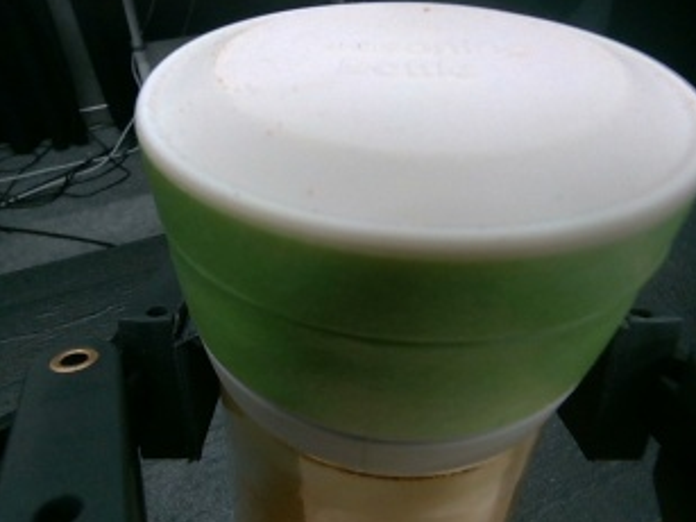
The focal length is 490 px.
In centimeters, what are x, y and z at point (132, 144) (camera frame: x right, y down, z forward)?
(-82.9, -44.9, 186.4)

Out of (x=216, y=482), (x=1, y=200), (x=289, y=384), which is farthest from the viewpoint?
(x=1, y=200)

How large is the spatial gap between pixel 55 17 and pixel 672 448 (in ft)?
7.173

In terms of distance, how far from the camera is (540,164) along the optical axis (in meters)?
0.054

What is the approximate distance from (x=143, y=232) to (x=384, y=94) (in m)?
1.576

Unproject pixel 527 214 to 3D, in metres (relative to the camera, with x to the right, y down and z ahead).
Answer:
(0.017, -0.005, 0.048)

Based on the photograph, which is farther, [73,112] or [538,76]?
[73,112]

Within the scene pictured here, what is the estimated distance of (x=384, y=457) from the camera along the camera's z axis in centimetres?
6.5

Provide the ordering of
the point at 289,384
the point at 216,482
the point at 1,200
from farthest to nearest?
the point at 1,200 > the point at 216,482 > the point at 289,384

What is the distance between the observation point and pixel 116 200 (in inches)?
63.51

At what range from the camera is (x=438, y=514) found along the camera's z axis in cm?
7.5

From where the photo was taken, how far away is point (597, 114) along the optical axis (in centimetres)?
6.1

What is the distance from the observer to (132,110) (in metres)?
1.945

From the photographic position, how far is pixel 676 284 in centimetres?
47.2

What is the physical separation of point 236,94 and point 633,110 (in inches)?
1.95

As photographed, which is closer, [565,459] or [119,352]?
[119,352]

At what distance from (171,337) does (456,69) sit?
0.058 m

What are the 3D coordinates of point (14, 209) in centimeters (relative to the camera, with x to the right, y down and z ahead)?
(-108.8, -16.6, 156.4)

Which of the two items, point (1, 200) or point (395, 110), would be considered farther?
point (1, 200)

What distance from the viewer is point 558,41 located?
7.5 centimetres

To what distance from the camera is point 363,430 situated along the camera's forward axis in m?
0.062

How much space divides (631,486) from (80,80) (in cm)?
216.0

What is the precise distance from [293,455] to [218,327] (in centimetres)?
2.3
